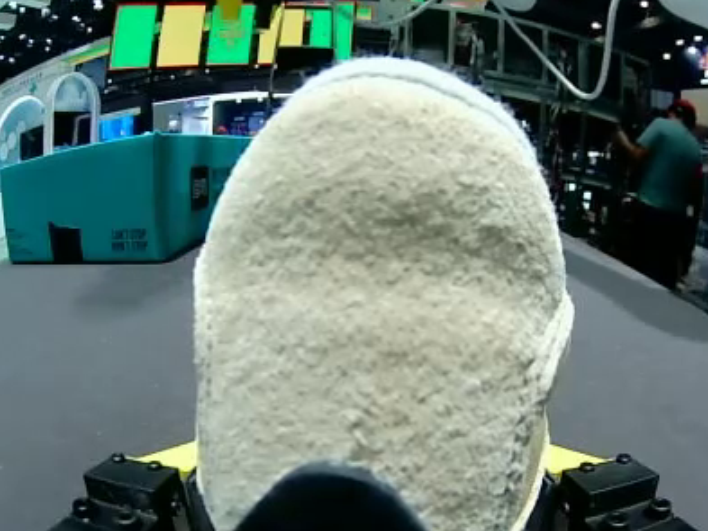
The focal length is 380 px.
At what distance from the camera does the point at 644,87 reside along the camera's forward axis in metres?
1.898

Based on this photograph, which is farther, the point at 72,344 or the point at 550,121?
the point at 550,121

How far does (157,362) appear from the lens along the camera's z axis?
19.6cm

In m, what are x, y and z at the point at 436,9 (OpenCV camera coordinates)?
(0.463, -1.603, 1.937)

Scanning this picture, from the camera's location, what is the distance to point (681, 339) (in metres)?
0.236

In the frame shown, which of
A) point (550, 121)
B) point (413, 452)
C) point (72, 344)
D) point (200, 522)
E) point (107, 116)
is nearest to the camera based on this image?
point (413, 452)

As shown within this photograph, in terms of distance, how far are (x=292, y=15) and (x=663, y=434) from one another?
2998 millimetres

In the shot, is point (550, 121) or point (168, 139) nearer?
point (168, 139)

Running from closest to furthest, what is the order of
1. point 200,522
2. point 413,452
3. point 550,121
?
1. point 413,452
2. point 200,522
3. point 550,121

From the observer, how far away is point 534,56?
1964 mm

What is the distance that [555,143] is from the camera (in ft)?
7.012

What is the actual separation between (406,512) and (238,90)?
6275 mm

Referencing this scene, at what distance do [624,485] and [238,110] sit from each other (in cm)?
610.0

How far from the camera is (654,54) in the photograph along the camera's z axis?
2.831 m

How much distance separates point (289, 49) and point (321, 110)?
2.527m

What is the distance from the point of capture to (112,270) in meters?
0.357

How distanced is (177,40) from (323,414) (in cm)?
701.5

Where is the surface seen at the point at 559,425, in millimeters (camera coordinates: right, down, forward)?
(97, 74, 150)

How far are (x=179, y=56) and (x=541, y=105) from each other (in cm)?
573.5

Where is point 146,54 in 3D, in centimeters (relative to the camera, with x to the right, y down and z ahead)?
(-357.2, -366.7, 508.5)

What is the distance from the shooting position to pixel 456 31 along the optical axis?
1.967 meters

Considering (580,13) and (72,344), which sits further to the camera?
(580,13)

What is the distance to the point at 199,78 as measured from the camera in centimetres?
537.0
